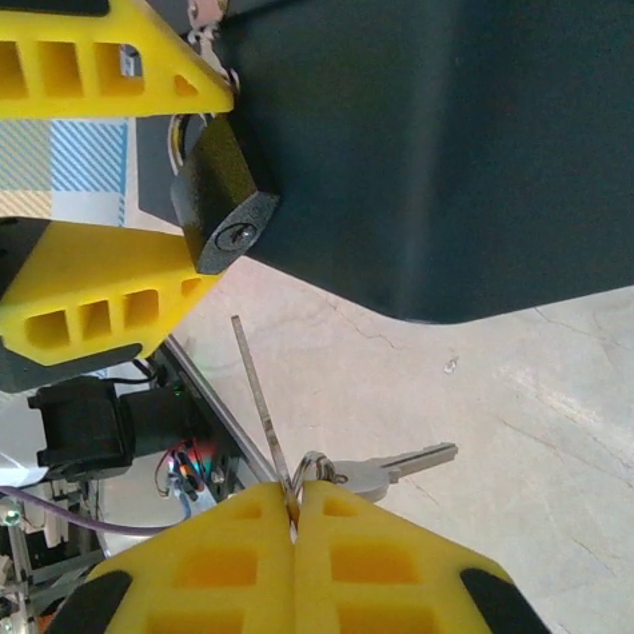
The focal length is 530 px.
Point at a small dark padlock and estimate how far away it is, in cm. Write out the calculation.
Location: (224, 187)
Edges: (199, 137), (245, 251)
Size in pixels = √((245 - 199)² + (251 - 137)²) = 123 px
Real size ≈ 3.2 cm
Depth = focal length · real size / size in pixels = 530 · 3.2 / 123 = 13.8 cm
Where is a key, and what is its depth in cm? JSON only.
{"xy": [369, 477], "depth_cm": 10.3}
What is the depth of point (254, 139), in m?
0.130
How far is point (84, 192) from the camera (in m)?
0.688
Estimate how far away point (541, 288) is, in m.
0.109
